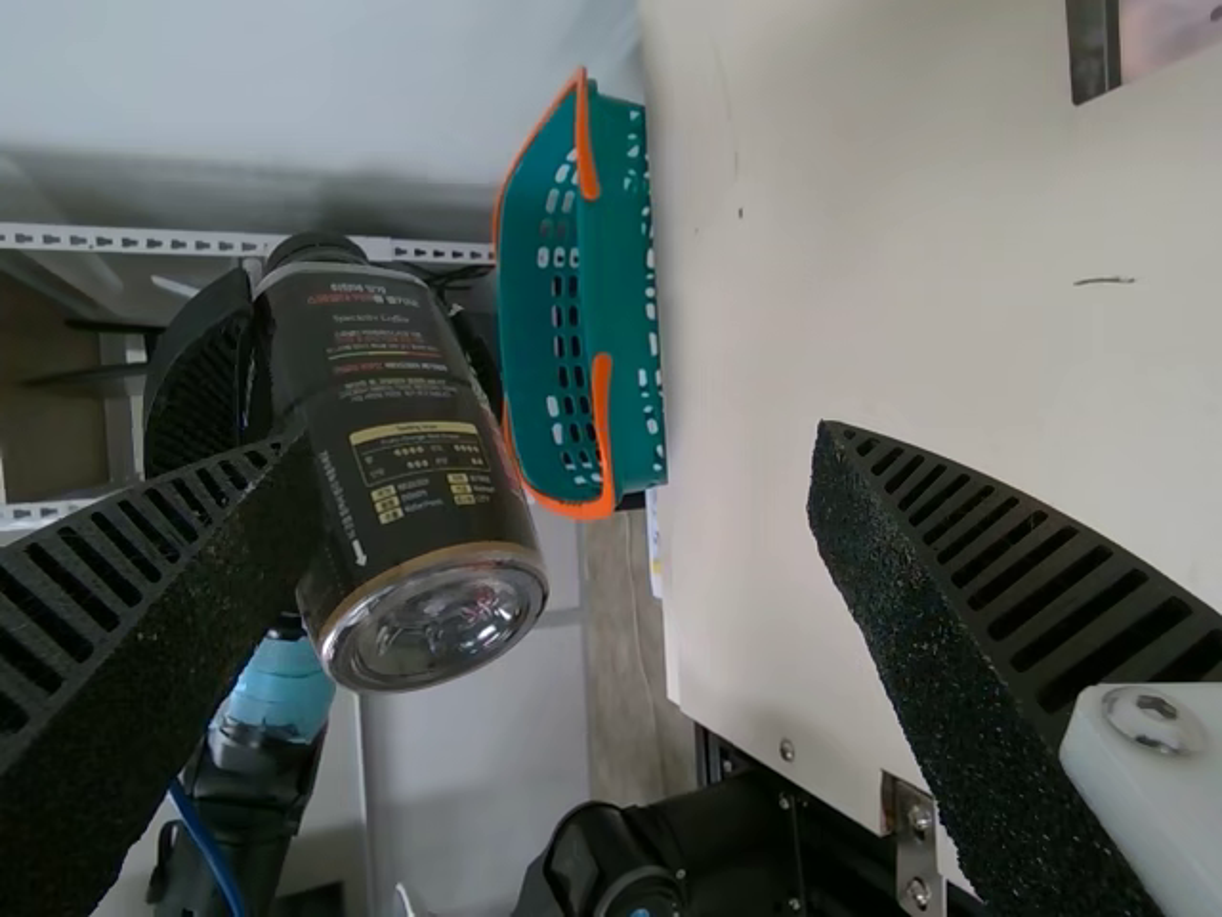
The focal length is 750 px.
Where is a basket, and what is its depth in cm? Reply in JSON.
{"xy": [627, 314], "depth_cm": 60.0}
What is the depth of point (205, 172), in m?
1.074
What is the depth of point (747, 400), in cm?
51.2
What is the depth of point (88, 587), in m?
0.077
